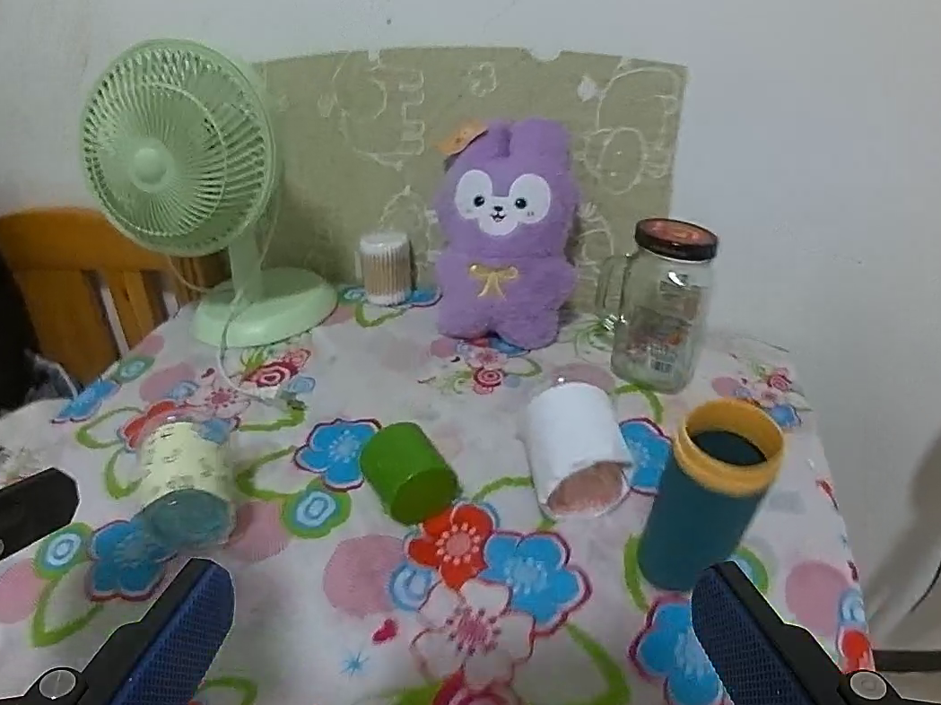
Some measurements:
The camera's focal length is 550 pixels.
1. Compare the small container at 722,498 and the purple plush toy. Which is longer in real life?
the purple plush toy
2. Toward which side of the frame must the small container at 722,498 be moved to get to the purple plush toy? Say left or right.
left
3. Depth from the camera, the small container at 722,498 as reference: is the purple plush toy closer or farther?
farther
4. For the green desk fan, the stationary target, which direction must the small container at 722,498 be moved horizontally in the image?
left
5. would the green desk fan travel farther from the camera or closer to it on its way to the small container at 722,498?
closer
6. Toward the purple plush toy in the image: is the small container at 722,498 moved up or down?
up
